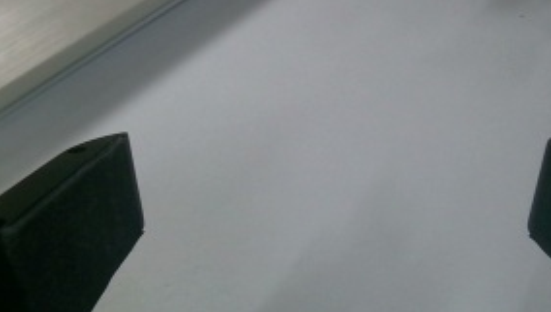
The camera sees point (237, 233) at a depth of 16.9 centimetres.
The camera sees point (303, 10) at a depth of 25.3 centimetres.
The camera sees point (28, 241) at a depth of 6.4 centimetres.
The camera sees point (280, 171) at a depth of 18.5 centimetres.
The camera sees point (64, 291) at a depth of 7.1 centimetres.
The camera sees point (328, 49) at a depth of 23.2 centimetres.
